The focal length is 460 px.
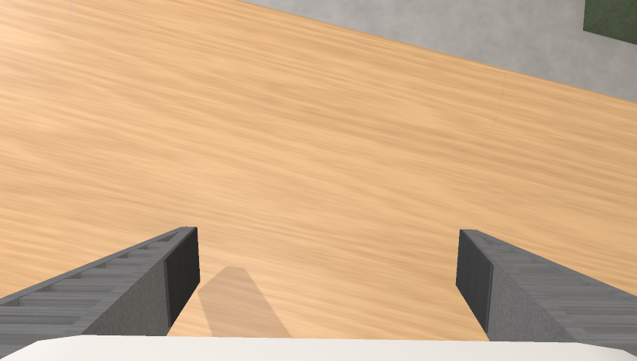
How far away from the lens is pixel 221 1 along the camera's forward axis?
0.514 feet

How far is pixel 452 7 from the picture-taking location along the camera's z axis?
1195mm

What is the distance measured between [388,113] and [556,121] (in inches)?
2.37

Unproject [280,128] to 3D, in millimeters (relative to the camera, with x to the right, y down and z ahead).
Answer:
(-12, -17, 149)

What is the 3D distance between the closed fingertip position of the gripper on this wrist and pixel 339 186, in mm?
26

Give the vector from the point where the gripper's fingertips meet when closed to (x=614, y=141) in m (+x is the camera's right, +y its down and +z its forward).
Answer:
(0.102, -0.035, 0.031)

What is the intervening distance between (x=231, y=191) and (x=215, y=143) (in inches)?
0.65

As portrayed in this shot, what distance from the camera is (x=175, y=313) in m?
0.111

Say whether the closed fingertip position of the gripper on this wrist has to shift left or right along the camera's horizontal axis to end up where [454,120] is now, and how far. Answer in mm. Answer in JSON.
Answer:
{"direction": "right", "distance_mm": 44}

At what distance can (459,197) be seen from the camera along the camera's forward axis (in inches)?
5.91

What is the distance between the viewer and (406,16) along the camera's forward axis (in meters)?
1.174

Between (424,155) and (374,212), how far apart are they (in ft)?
0.086

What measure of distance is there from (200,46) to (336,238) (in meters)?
0.078

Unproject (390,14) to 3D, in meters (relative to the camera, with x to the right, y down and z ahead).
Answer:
(0.184, -0.425, 1.170)

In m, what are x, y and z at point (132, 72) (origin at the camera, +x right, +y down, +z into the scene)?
(-0.060, -0.035, 0.147)

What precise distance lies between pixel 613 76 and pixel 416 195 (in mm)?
1319

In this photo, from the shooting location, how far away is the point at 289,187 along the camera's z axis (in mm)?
145

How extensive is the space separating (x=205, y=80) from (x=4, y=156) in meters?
0.064

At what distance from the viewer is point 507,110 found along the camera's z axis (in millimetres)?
159

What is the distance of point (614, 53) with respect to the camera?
3.993 ft

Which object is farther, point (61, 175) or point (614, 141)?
point (614, 141)

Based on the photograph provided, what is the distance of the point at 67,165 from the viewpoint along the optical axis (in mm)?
139
